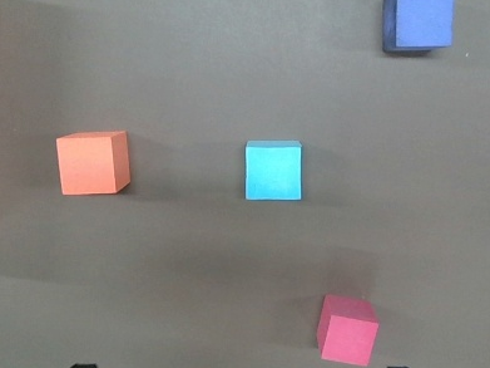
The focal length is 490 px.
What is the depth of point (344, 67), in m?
0.566
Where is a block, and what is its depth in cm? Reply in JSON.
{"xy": [93, 157], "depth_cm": 52.4}
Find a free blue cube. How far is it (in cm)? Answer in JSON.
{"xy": [272, 160], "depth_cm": 53.1}
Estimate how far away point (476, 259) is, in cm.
62.3
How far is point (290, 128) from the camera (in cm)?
58.1
